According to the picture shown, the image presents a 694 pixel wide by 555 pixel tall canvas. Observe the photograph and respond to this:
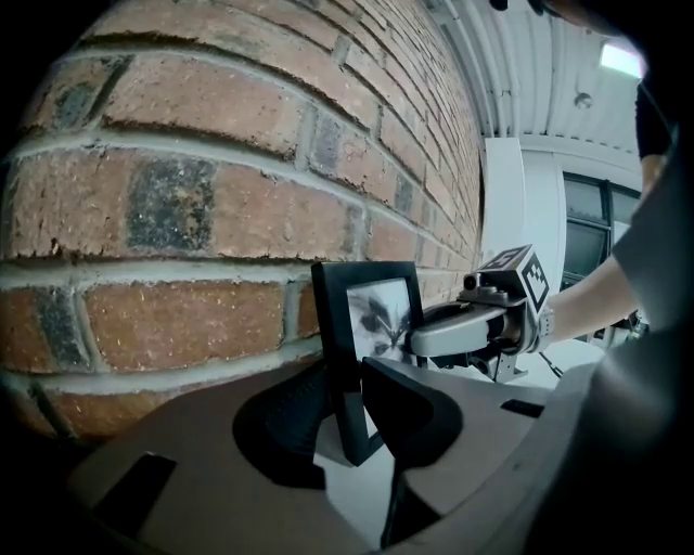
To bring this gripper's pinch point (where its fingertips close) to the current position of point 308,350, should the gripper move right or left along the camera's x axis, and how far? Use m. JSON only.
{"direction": "left", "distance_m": 0.038}

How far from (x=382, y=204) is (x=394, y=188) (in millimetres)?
30

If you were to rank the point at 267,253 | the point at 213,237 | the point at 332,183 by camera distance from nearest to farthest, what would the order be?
the point at 213,237 → the point at 267,253 → the point at 332,183

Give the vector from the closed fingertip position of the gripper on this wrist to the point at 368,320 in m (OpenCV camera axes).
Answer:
(0.008, -0.020, 0.008)

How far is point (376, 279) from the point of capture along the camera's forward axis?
0.407ft

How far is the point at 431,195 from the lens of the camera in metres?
0.235

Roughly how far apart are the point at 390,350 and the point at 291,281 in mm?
98

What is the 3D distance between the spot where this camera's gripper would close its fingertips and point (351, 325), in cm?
2.0

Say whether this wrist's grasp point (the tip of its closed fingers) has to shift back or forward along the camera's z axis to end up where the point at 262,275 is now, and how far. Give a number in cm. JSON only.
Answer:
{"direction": "back", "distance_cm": 2.3}

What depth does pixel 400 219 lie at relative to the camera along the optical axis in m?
0.177

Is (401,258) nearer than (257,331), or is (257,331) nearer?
(257,331)

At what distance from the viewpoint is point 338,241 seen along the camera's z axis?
0.120 m

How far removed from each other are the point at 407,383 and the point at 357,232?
0.110m

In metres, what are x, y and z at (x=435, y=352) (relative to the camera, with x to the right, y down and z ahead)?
(0.081, 0.072, 0.131)

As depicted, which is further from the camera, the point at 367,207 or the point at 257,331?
the point at 367,207

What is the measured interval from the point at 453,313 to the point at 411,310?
0.084m

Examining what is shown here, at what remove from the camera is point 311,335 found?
0.390ft

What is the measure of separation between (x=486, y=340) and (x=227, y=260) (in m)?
0.220

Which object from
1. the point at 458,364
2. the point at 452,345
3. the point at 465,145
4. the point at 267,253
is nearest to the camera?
the point at 267,253

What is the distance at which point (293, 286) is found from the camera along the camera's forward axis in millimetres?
101

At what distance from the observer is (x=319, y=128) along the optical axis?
0.088 m

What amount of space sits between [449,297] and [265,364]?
565 mm

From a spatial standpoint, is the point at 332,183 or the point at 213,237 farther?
the point at 332,183

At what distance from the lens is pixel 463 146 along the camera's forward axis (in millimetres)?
418

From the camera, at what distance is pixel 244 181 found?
0.069 m

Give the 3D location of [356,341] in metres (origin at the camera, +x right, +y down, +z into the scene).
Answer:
(0.007, 0.047, 0.110)

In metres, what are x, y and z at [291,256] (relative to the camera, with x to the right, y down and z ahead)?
(-0.034, -0.011, 0.096)
